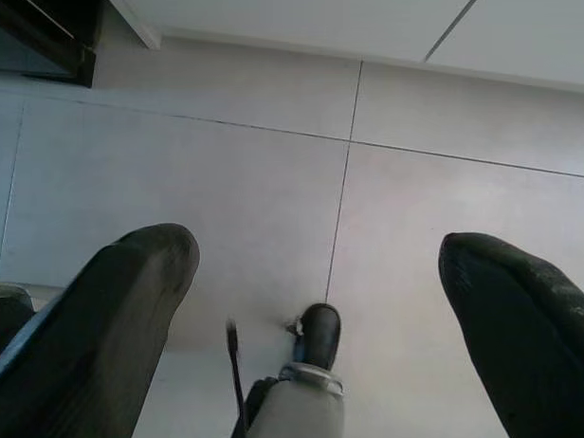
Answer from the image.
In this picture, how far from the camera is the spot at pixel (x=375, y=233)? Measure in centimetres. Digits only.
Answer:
66.2
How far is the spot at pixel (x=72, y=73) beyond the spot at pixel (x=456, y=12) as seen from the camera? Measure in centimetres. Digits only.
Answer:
19.9
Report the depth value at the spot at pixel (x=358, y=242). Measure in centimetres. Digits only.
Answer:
66.2
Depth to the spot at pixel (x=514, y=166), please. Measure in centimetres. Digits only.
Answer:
66.4
